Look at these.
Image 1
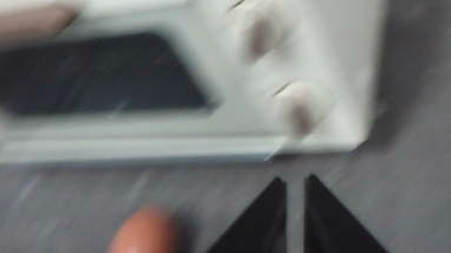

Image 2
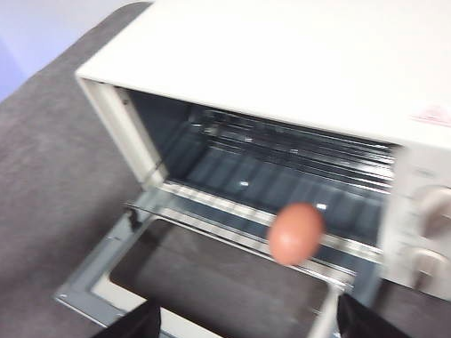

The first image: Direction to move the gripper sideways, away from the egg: right.
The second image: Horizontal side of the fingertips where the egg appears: right
